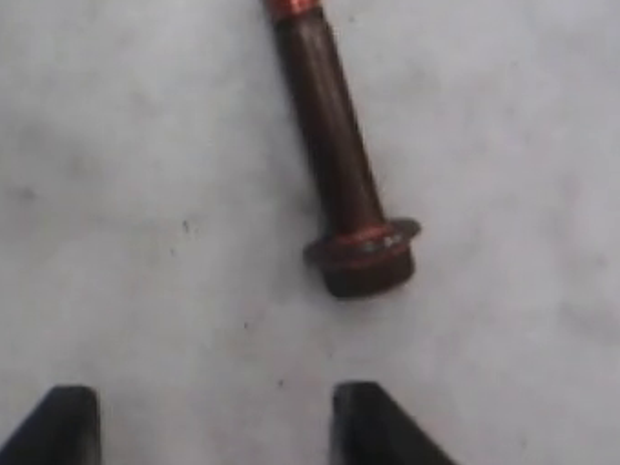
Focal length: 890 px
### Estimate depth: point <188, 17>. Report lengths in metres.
0.15 m.

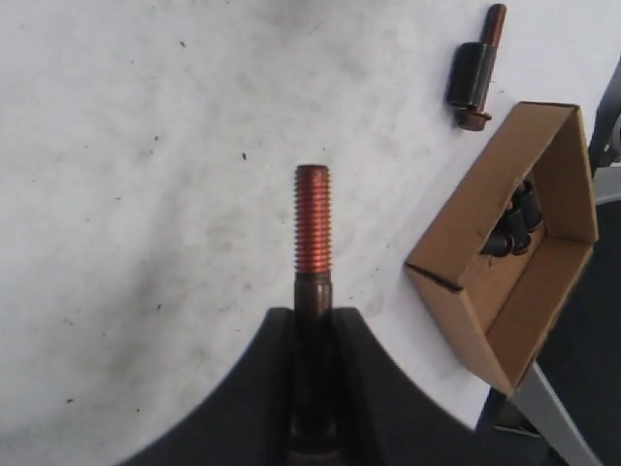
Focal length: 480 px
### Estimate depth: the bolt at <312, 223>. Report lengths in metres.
0.11 m.

